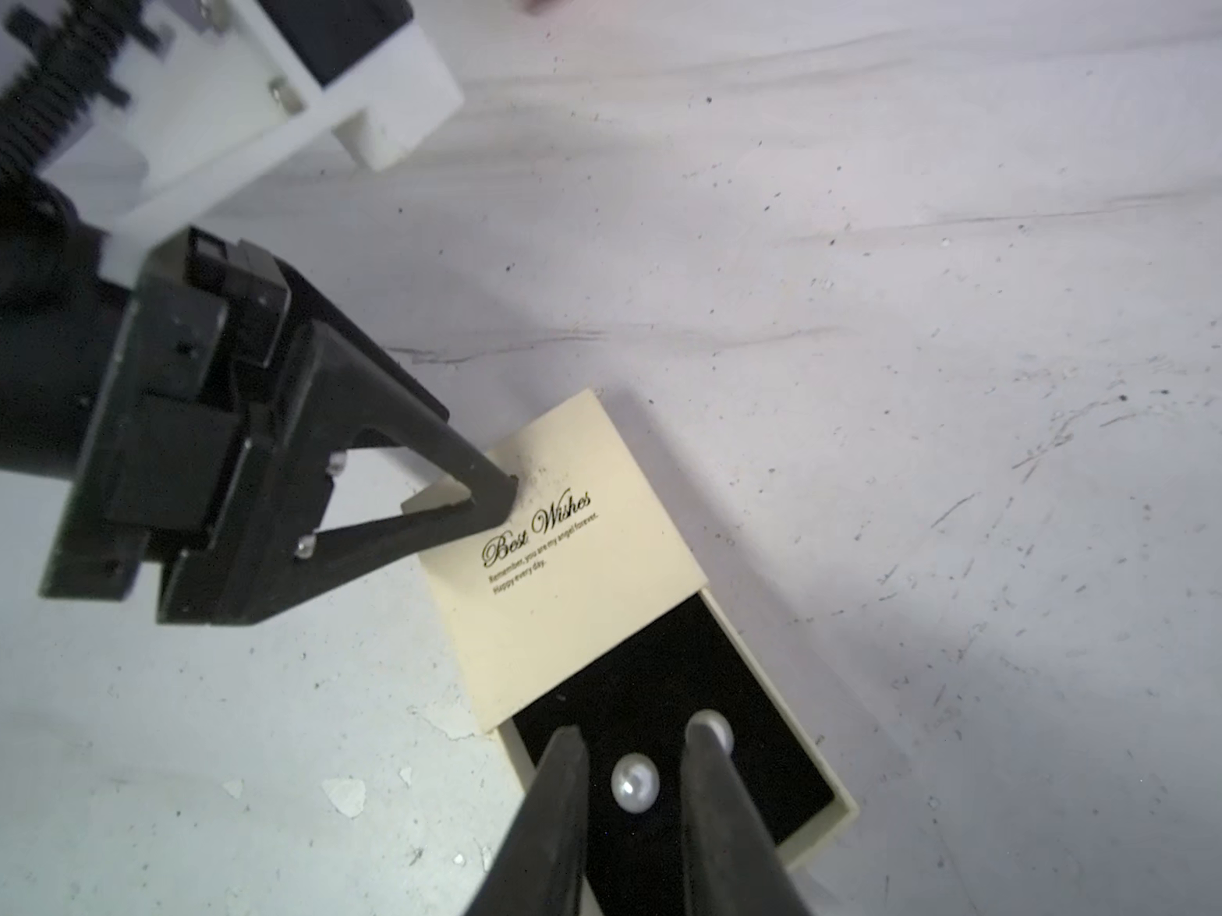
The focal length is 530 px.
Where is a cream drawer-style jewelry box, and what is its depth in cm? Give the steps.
Pixel: (593, 634)
Endpoints: (504, 746), (721, 608)
Apparent span = sqrt((721 - 504)^2 + (746 - 608)^2) = 257 px
Physical span ≈ 7.9 cm
Distance from the camera = focal length * physical span / apparent span = 530 * 7.9 / 257 = 16.3 cm
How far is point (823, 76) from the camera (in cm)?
29.2
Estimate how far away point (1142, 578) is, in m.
0.175
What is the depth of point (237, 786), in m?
0.194
